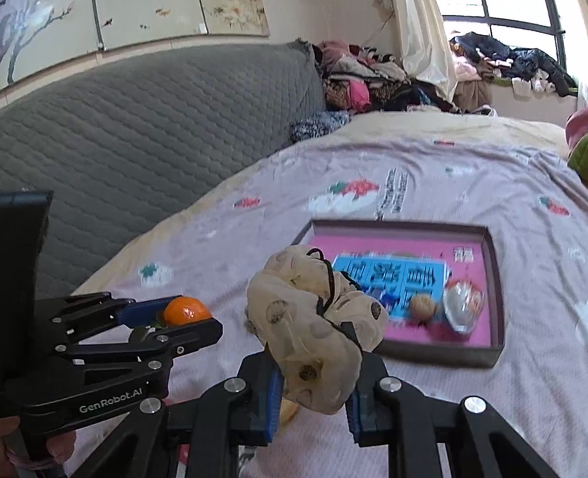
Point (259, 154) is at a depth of 1184mm.
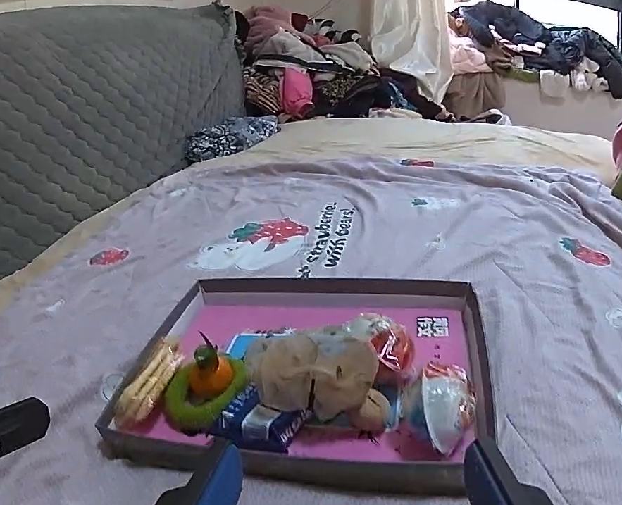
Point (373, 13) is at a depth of 2270mm.
